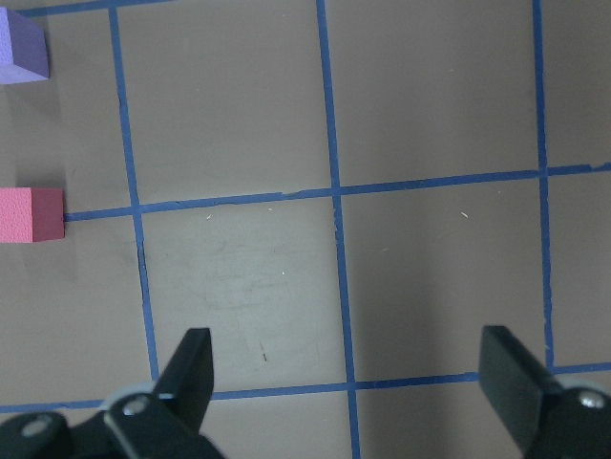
Using depth, how far is the point at (342, 197) from the point at (576, 247)? Roughly is fine.
279 millimeters
Along the viewing direction, how far away is the point at (411, 148)? Roughly is fine.
515 millimeters
What distance is the point at (502, 338) from the camera at? Roughly is fine.
130 millimeters
Looking at this photo, what's the depth of the point at (320, 250)? Roughly is fine.
529 millimeters
Looking at this photo, what's the depth of the point at (596, 356)? Roughly is fine.
532 millimeters
From this vantage point, how far off is the point at (342, 197)? Roughly is fine.
523 millimeters
Depth reading at the point at (78, 402)? Roughly is fine.
555 millimeters
